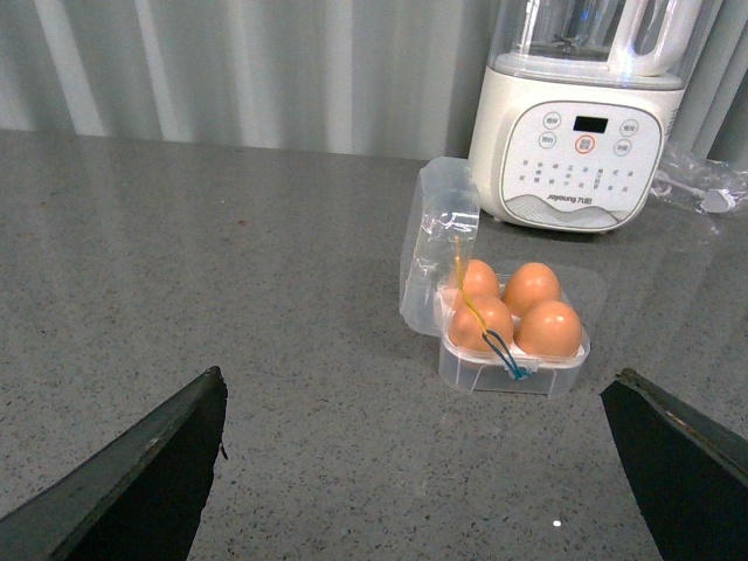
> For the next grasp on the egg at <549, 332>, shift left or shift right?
That's right.
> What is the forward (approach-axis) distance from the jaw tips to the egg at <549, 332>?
Estimated 6.6 in.
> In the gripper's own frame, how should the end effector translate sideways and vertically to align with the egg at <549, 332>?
Move the gripper 4.1 in to the right and 4.2 in down.
